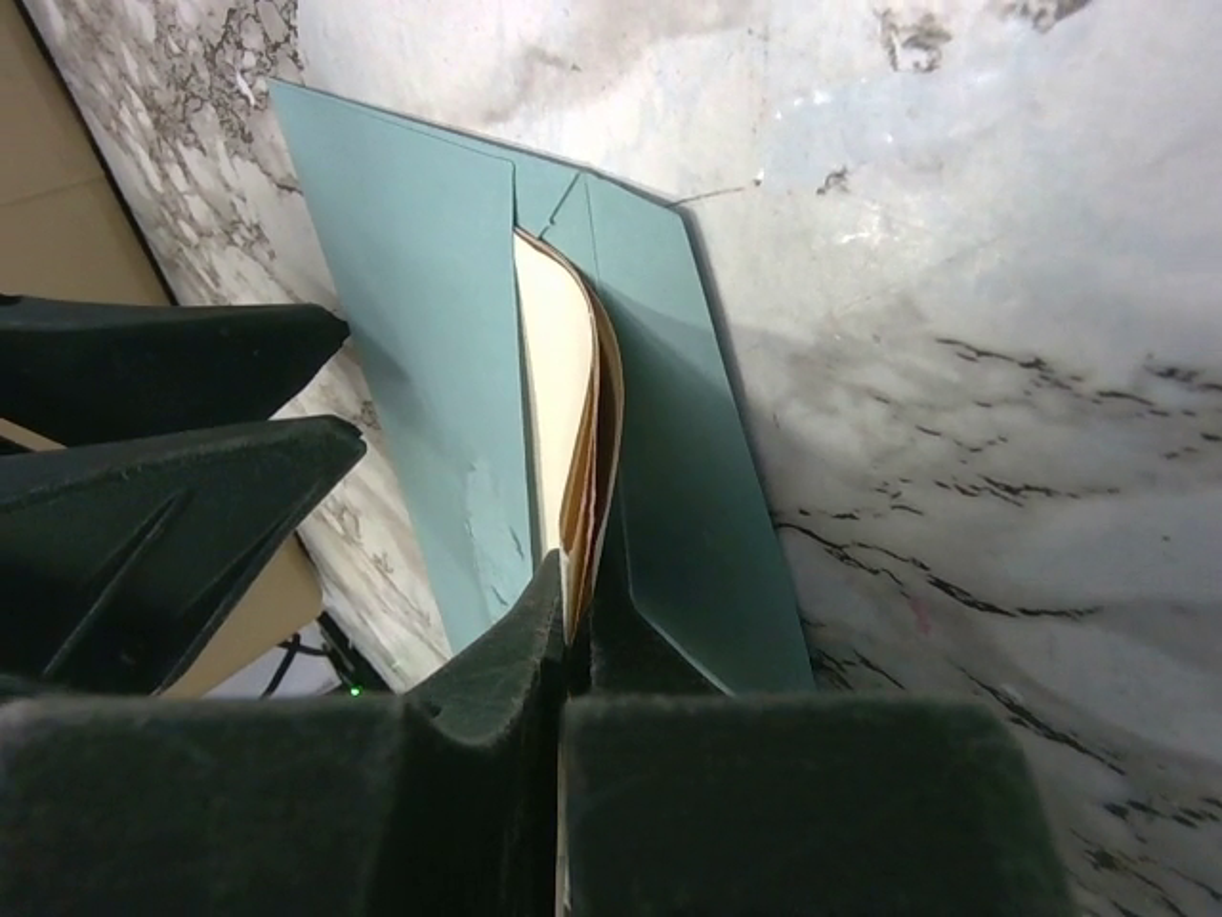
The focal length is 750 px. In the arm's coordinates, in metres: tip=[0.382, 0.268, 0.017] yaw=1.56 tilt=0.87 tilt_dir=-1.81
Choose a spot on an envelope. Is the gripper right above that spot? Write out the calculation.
Envelope: pixel (417, 205)
Going straight down, the gripper lands at: (599, 554)
Gap right in the image ≈ -0.046 m
Gap up in the image ≈ 0.060 m
Image right, in the arm's axes = (cos(yaw), sin(yaw)) = (cos(1.56), sin(1.56)) = (0.011, 1.000)
Image up, in the arm's axes = (-sin(yaw), cos(yaw)) = (-1.000, 0.011)
Move = gap right × image right + gap up × image up = -0.046 × (0.011, 1.000) + 0.060 × (-1.000, 0.011) = (-0.061, -0.045) m
Goal = tip + move = (0.382, 0.268) + (-0.061, -0.045) = (0.321, 0.223) m
Length of the move = √((-0.061)² + (-0.045)²) = 0.076 m
Lined up (within 0.02 m)? 0.076 ≥ 0.02, so no
